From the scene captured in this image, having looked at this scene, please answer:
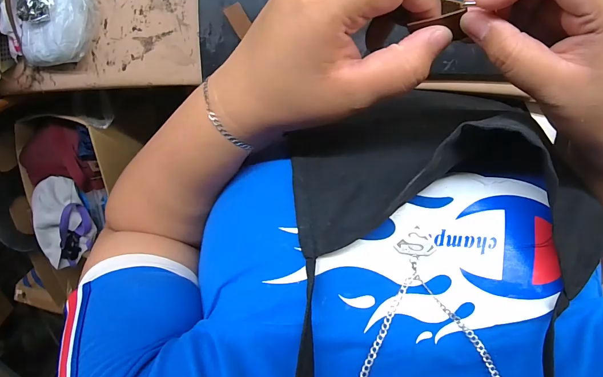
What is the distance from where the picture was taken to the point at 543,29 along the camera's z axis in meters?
0.138

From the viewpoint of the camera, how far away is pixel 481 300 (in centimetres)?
16.2

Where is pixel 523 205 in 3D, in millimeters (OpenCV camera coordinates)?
(128, 14, 177)

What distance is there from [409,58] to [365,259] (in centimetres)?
10.5

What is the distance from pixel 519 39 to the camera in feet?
0.407

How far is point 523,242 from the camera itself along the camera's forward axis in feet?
0.556

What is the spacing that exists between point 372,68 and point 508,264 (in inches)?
5.09

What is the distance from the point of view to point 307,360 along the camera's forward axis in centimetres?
15.3

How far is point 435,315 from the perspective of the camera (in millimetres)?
169

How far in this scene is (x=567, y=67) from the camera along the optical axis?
0.117 meters

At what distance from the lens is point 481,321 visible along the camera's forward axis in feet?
0.518

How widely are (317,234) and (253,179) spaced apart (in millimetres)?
64

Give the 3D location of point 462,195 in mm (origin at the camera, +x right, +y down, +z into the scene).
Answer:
(91, 6, 187)

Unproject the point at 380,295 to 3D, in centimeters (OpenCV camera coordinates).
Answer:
(3.9, 5.7, 17.6)

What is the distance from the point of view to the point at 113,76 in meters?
0.428
